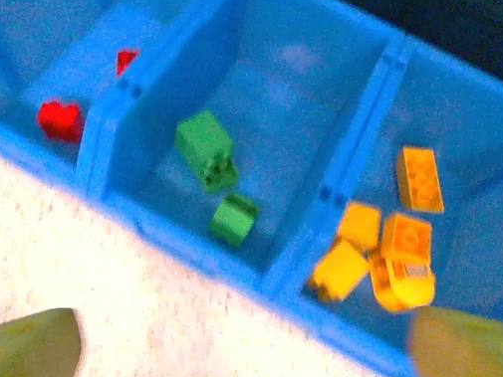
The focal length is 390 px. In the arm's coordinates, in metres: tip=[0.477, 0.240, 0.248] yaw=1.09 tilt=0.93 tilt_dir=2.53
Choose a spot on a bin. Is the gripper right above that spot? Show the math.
Bin: pixel (159, 80)
Spot straight below the gripper: (194, 362)
Gap right in the image ≈ -0.038 m
Gap up in the image ≈ 0.176 m
Image right, in the arm's axes = (cos(yaw), sin(yaw)) = (cos(1.09), sin(1.09)) = (0.462, 0.887)
Image up, in the arm's axes = (-sin(yaw), cos(yaw)) = (-0.887, 0.462)
Move = gap right × image right + gap up × image up = -0.038 × (0.462, 0.887) + 0.176 × (-0.887, 0.462) = (-0.174, 0.048) m
Goal = tip + move = (0.477, 0.240) + (-0.174, 0.048) = (0.303, 0.288) m
Distance to move = √((-0.174)² + 0.048²) = 0.180 m
Lined up (within 0.02 m)? 0.180 ≥ 0.02, so no
